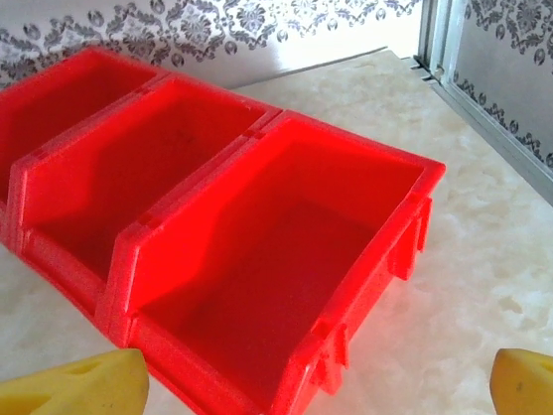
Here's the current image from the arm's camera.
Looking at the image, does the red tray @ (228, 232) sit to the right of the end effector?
No

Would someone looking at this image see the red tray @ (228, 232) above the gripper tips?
Yes

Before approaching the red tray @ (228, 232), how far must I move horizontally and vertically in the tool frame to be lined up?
Left: 5.9 centimeters; down: 4.8 centimeters

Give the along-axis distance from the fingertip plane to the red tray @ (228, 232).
16.3 centimeters

